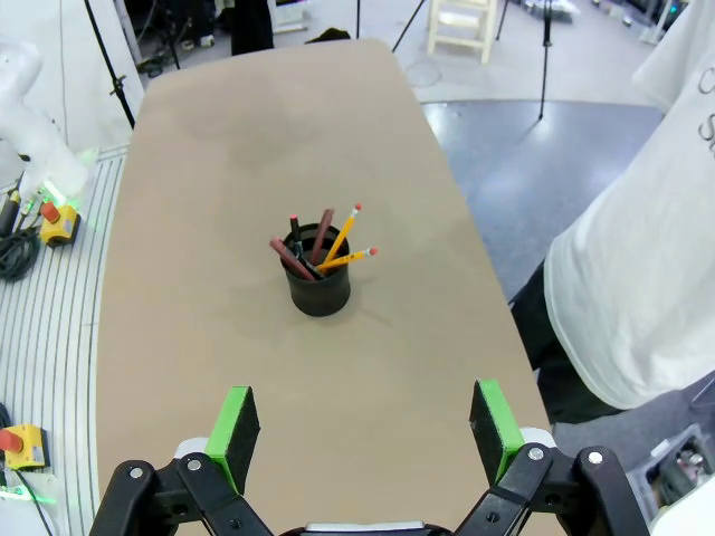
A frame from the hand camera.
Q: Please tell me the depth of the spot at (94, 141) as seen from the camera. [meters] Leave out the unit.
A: 1.659
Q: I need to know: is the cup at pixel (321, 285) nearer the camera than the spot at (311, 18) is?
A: Yes
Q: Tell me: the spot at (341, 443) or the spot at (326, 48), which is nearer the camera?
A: spot at (341, 443)
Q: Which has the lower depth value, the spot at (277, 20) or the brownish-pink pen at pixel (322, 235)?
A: brownish-pink pen at pixel (322, 235)
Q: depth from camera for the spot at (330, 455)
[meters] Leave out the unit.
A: 0.450
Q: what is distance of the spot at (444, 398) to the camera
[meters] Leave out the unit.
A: 0.483
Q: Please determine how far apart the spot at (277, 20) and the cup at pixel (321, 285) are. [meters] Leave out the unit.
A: 3.033
